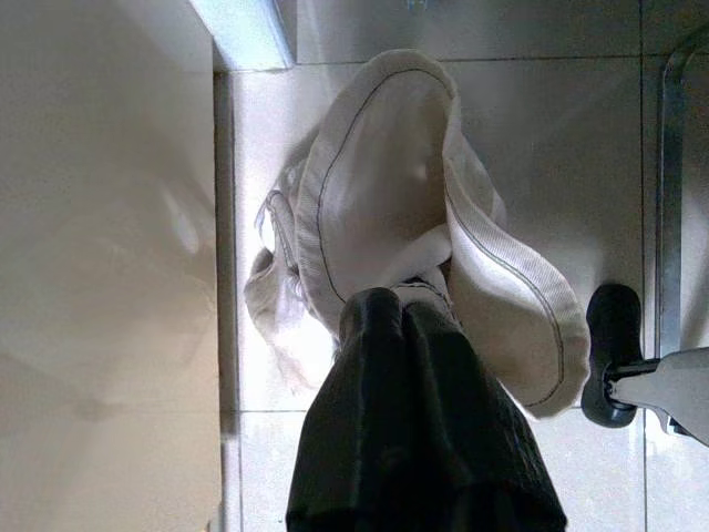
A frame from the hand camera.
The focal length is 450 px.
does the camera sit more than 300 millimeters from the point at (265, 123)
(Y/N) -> Y
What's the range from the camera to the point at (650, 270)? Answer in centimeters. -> roughly 59.2 centimeters
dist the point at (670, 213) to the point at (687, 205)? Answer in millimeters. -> roughly 23 millimeters
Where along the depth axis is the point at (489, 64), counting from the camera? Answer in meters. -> roughly 0.595 meters
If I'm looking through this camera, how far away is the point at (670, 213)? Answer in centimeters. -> roughly 58.5 centimeters
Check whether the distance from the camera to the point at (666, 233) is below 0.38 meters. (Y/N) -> N
